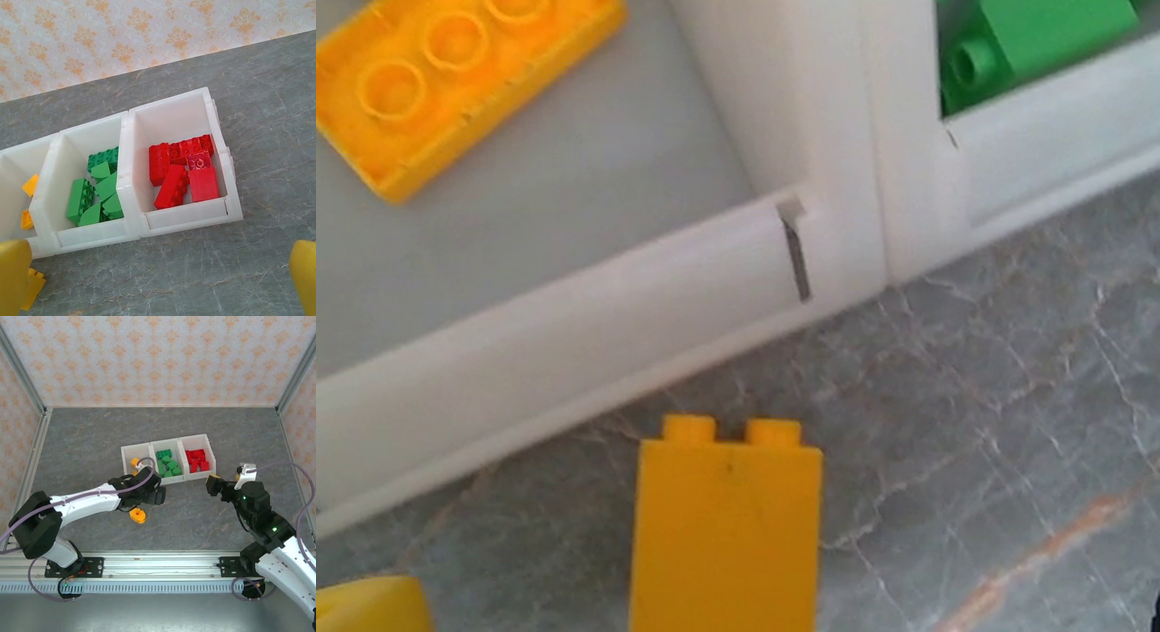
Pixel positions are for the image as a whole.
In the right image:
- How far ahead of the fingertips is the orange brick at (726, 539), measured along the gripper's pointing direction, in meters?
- 0.03 m
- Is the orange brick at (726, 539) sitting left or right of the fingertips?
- Left
